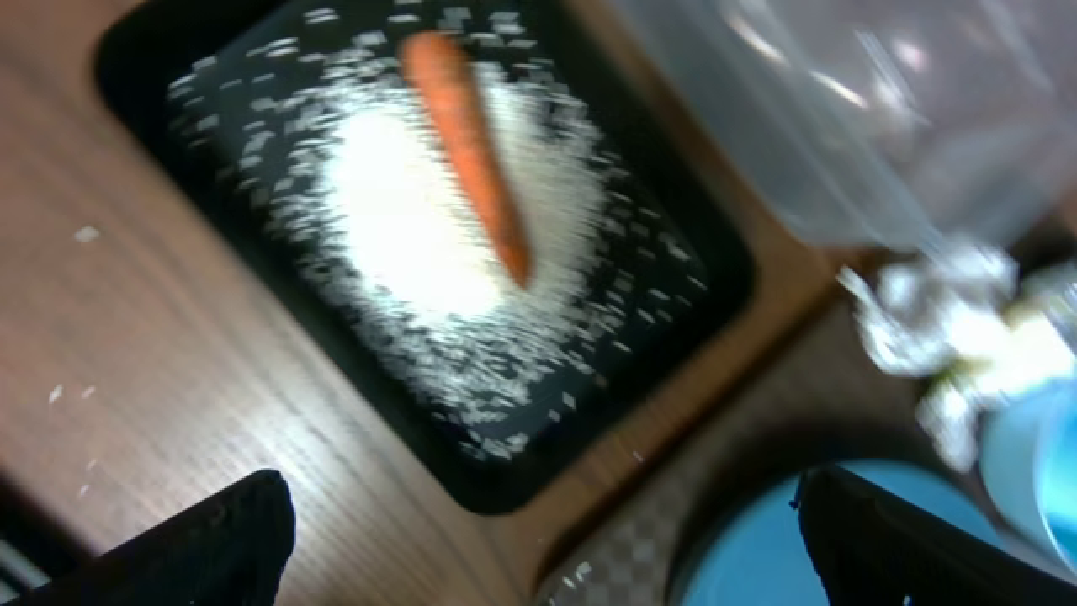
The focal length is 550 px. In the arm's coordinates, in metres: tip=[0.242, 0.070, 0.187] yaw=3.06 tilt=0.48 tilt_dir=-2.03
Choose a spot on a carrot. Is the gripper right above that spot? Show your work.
Carrot: pixel (435, 64)
Where the gripper would land: (471, 363)
Offset right in the picture: about -0.020 m
Offset up in the picture: about 0.141 m
Picture right, in the arm's axes = (cos(yaw), sin(yaw)) = (cos(3.06), sin(3.06)) = (-0.997, 0.082)
Picture up, in the arm's axes = (-sin(yaw), cos(yaw)) = (-0.082, -0.997)
Move = offset right * picture right + offset up * picture up = -0.020 * (-0.997, 0.082) + 0.141 * (-0.082, -0.997) = (0.008, -0.142) m
Target = tip + move = (0.242, 0.070) + (0.008, -0.142) = (0.250, -0.072) m
Length of the move = sqrt(0.008^2 + (-0.142)^2) = 0.142 m
Lined up (within 0.02 m)? 0.142 >= 0.02, so no
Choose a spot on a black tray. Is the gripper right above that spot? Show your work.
Black tray: pixel (177, 31)
Where the gripper would land: (471, 363)
Offset right in the picture: about -0.137 m
Offset up in the picture: about 0.155 m
Picture right, in the arm's axes = (cos(yaw), sin(yaw)) = (cos(3.06), sin(3.06)) = (-0.997, 0.082)
Picture up, in the arm's axes = (-sin(yaw), cos(yaw)) = (-0.082, -0.997)
Move = offset right * picture right + offset up * picture up = -0.137 * (-0.997, 0.082) + 0.155 * (-0.082, -0.997) = (0.124, -0.166) m
Target = tip + move = (0.242, 0.070) + (0.124, -0.166) = (0.366, -0.096) m
Length of the move = sqrt(0.124^2 + (-0.166)^2) = 0.207 m
Lined up (within 0.02 m)? 0.207 >= 0.02, so no
